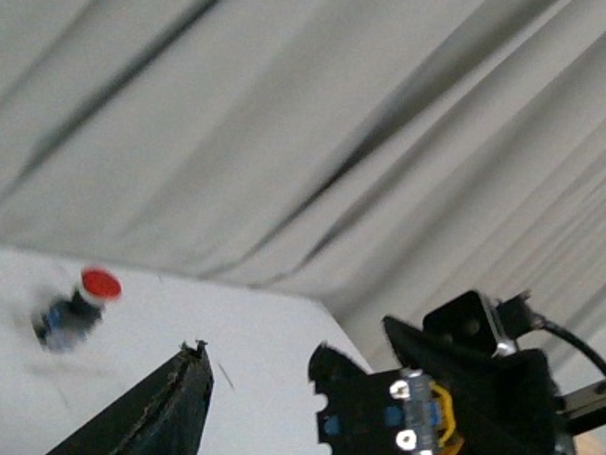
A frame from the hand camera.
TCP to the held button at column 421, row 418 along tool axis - 3.2 inches
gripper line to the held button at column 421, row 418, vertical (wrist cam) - Down 4.1 inches
